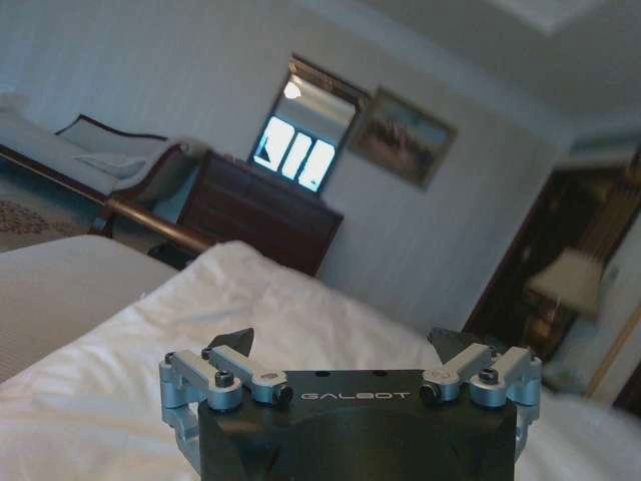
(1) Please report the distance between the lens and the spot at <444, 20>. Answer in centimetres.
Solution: 287cm
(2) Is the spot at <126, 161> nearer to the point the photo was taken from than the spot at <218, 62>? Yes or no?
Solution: yes
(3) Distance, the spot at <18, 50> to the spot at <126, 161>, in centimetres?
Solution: 153cm
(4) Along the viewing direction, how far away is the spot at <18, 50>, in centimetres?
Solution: 320cm
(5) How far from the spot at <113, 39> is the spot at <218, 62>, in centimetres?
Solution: 87cm
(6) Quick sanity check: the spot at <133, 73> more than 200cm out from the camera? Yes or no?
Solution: yes
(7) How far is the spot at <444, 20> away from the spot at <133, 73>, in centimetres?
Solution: 251cm
